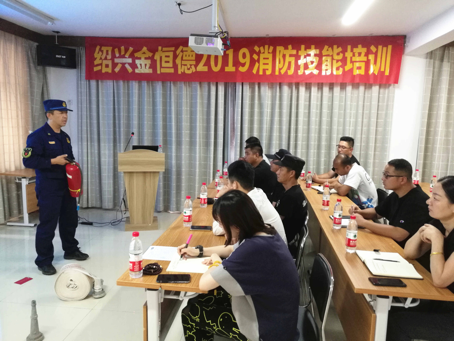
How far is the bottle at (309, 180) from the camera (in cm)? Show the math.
Edge pixels: (309, 171), (308, 190)
Real size across the view ≈ 23.6 cm
Size in the image = √((309 - 308)² + (190 - 171)²) = 19 px
Focal length ≈ 350 px
Distance from the camera = focal length × real size / size in the image = 350 × 23.6 / 19 = 434.7 cm
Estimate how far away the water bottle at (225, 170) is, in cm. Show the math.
Edge pixels: (225, 161), (225, 178)
Real size across the view ≈ 24.1 cm
Size in the image = 178 - 161 = 17 px
Distance from the camera = focal length × real size / size in the image = 350 × 24.1 / 17 = 496.2 cm
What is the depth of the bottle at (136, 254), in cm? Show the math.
Edge pixels: (135, 231), (135, 278)
Real size across the view ≈ 23.4 cm
Size in the image = 278 - 231 = 47 px
Distance from the camera = focal length × real size / size in the image = 350 × 23.4 / 47 = 174.3 cm
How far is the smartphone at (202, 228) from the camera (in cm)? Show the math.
Edge pixels: (190, 227), (211, 228)
Real size across the view ≈ 16.3 cm
Size in the image = √((211 - 190)² + (228 - 227)²) = 21 px
Distance from the camera = focal length × real size / size in the image = 350 × 16.3 / 21 = 271.7 cm
